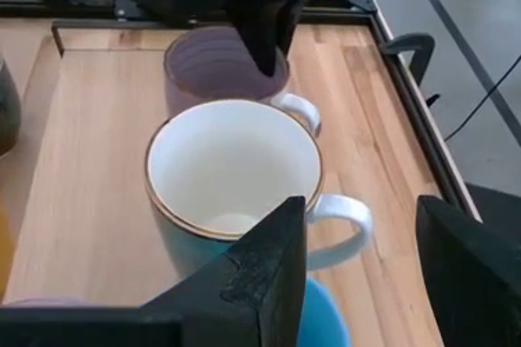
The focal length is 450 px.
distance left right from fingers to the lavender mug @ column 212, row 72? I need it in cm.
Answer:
9.2 cm left, more or less.
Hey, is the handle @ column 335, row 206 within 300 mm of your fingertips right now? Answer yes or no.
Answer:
yes
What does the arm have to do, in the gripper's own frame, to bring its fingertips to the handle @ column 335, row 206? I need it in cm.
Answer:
It's 0.5 cm left, 7.2 cm down and 12.8 cm forward in the gripper's frame.
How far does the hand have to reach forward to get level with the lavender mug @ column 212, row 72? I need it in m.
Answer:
The lavender mug @ column 212, row 72 is 0.225 m ahead.
